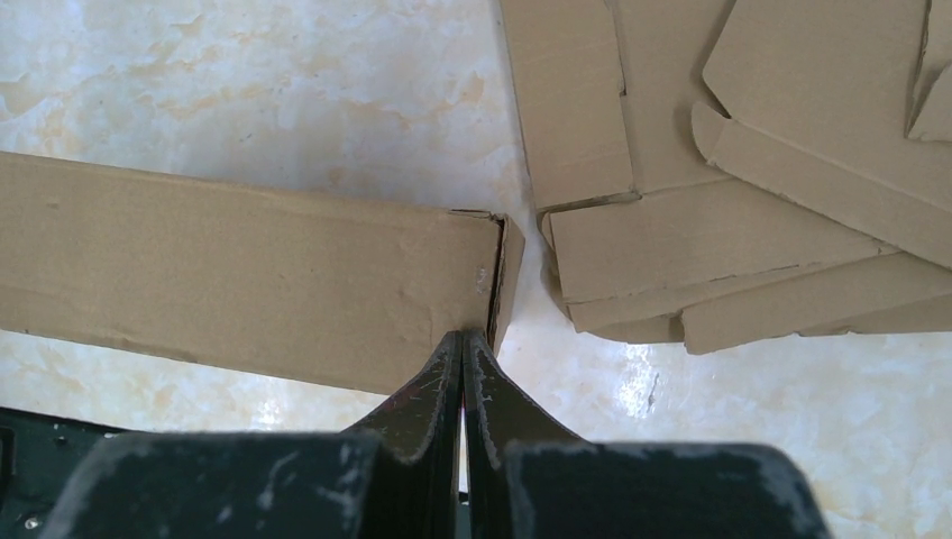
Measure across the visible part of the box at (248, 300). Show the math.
Physical span: about 5.8 cm
Edge pixels: (240, 369), (262, 189)
Span in pixels = sqrt((262 - 240)^2 + (369 - 189)^2) = 181 px
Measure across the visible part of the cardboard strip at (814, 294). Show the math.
Physical span: about 3.2 cm
Edge pixels: (810, 275), (823, 327)
Span in pixels = sqrt((823 - 810)^2 + (327 - 275)^2) = 54 px
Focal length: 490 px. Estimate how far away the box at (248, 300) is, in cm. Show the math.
Distance from the camera = focal length * physical span / span in pixels = 490 * 5.8 / 181 = 15.7 cm
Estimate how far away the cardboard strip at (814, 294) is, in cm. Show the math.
Distance from the camera = focal length * physical span / span in pixels = 490 * 3.2 / 54 = 29.0 cm
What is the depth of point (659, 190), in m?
0.288
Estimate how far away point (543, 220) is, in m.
0.291
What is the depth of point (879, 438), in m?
0.305
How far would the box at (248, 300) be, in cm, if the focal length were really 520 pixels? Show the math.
Distance from the camera = focal length * physical span / span in pixels = 520 * 5.8 / 181 = 16.7 cm
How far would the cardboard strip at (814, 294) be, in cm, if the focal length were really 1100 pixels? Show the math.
Distance from the camera = focal length * physical span / span in pixels = 1100 * 3.2 / 54 = 65.2 cm
